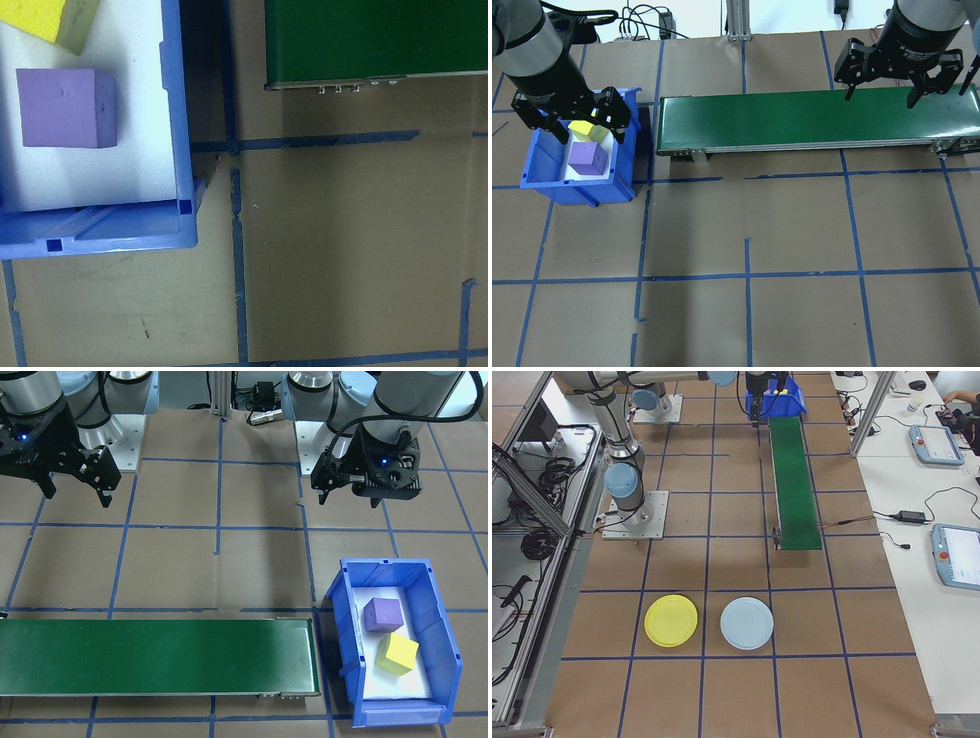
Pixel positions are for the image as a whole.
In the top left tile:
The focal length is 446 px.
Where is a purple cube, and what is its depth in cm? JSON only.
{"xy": [66, 107], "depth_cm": 34.2}
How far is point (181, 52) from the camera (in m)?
0.298
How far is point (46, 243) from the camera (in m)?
0.322
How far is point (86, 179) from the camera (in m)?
0.409
